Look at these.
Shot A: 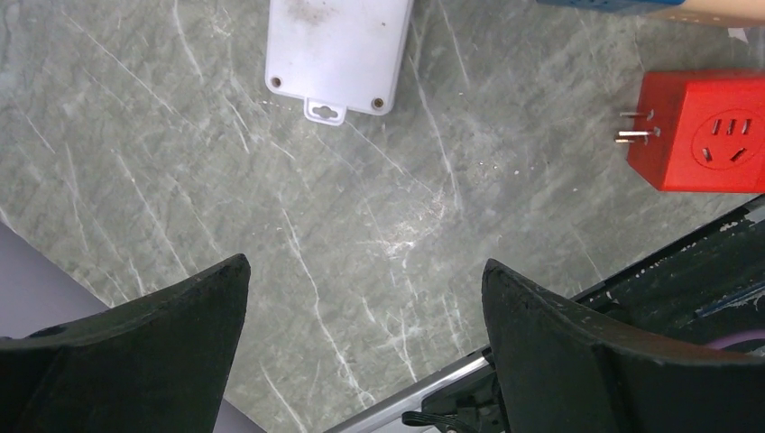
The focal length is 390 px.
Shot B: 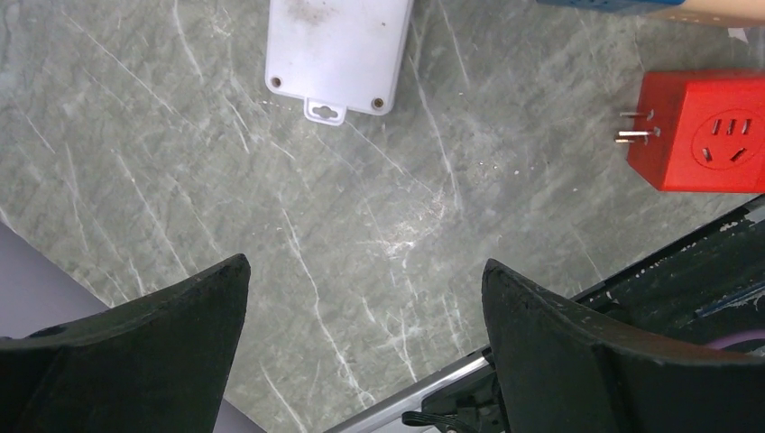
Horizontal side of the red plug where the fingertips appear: left
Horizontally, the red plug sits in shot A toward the right.
